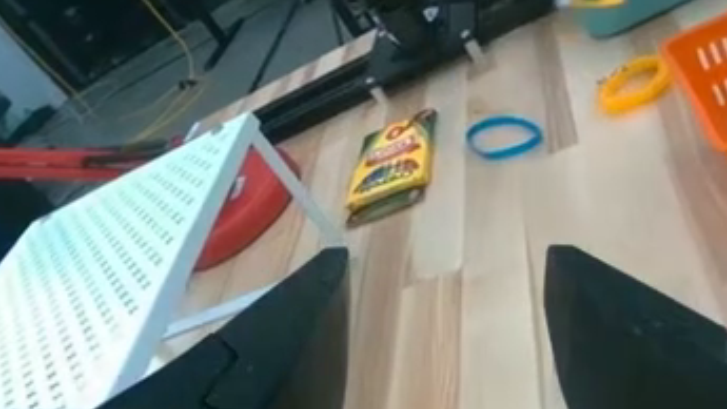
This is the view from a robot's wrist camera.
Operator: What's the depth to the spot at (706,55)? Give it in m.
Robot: The spot at (706,55) sits about 0.377 m away.
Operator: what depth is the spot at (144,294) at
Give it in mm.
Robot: Roughly 327 mm from the viewpoint.
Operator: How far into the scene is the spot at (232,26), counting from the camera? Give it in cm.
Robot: I'd say 447.7 cm.
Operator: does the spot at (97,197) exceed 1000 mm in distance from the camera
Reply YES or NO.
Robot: NO
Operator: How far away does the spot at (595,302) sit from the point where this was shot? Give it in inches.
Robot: Roughly 3.4 in.
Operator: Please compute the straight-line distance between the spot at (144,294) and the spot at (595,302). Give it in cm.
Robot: Roughly 27.6 cm in a straight line.
